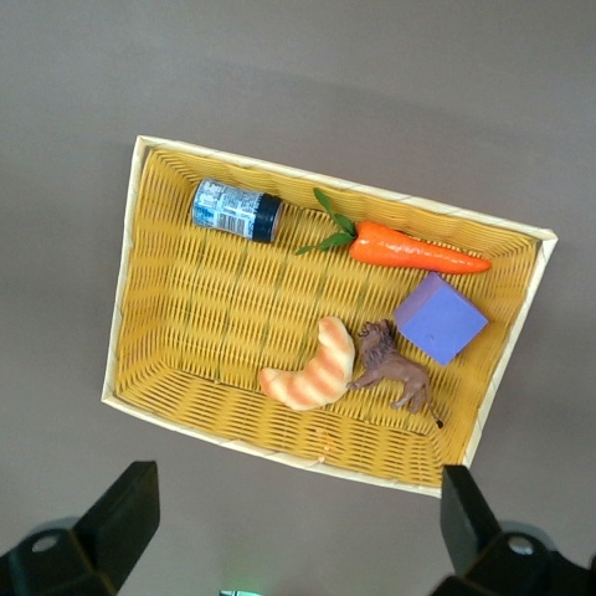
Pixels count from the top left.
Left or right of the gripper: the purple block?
Right.
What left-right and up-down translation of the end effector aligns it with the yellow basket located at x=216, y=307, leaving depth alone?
Left: 0.119 m / up: 0.009 m.
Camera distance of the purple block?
Around 0.452 m.
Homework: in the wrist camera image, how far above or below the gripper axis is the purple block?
Up: 0.008 m.
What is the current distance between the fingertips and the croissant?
Around 0.348 m.
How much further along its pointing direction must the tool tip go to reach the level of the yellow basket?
Around 0.373 m.
